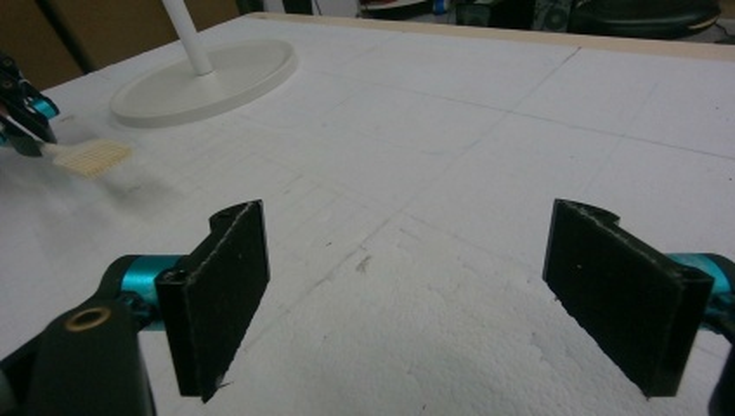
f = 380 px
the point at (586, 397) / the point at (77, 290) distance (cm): 24.3
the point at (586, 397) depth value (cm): 12.1
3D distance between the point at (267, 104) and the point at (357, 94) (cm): 8.6
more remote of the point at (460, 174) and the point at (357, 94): point at (357, 94)
